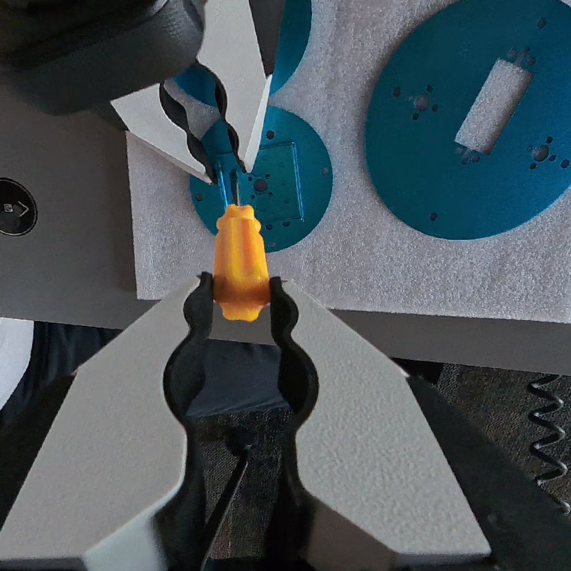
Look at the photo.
For the point at <210, 349> and the point at <275, 320>, how much farther from the camera is the first? Report lengths in m. Tell me briefly.
=> by 0.367 meters
What depth does the camera see the point at <500, 302> at? Report lengths in m. Tell me briefly.
=> It's roughly 0.309 meters from the lens.
The point at <500, 302> to the point at <340, 284>, how far? Report lengths in m. Tell me briefly.
=> The distance is about 0.100 meters.
What depth would a depth sensor at the camera report for the point at <564, 330>? Report lengths in m. Tell me briefly.
=> I'd estimate 0.321 meters.
Under 0.18 meters from the camera, the point at <24, 216>? Yes or no?
=> no
For this photo, is the point at <290, 363> or the point at <340, 284> closer to the camera? Tell me briefly.
=> The point at <290, 363> is nearer.
Distance, the point at <275, 320> to the point at <210, 349>? Report lengths in m. Tell me briefly.
=> Approximately 0.379 meters.
What is the direct line distance between the point at <290, 363> and the point at <24, 216>? Report lengths in m. Tell me briefly.
=> I'd say 0.249 meters.
